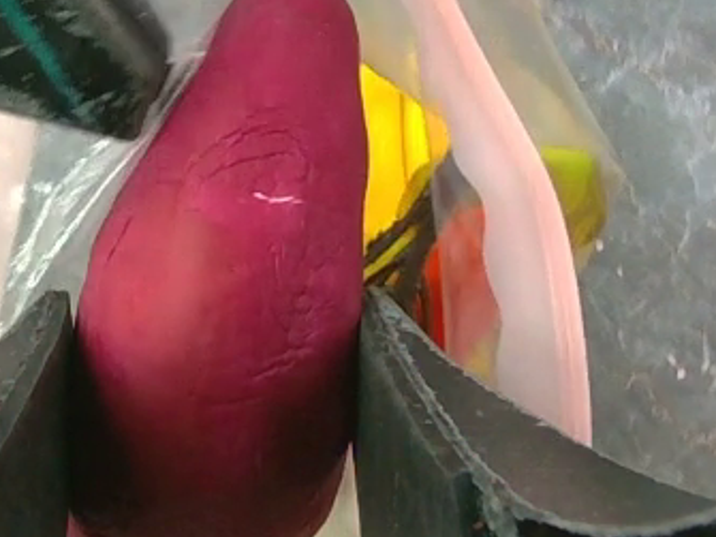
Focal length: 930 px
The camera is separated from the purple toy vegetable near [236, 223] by 11.8 centimeters.
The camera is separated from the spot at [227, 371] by 11.8 centimeters.
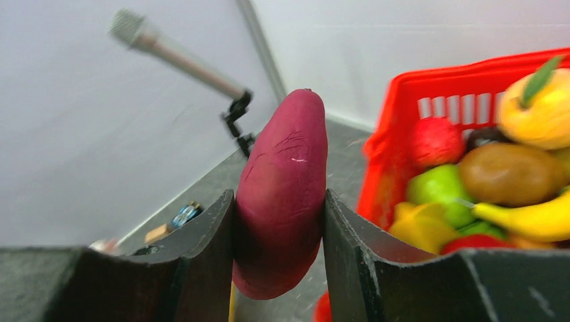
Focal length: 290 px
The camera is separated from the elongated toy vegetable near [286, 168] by 11.9 centimeters.
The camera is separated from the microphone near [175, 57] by 41.9 centimeters.
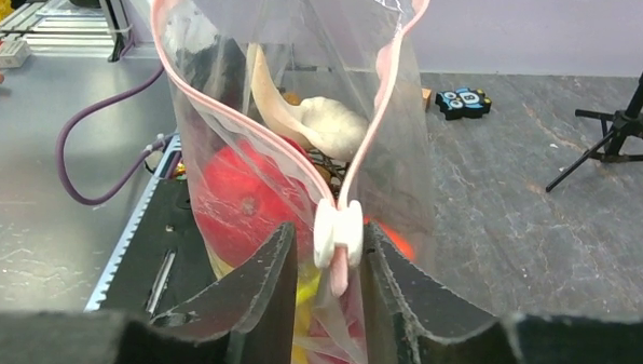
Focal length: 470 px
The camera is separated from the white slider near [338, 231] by 13.1 centimeters.
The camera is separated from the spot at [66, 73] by 77.0 centimeters.
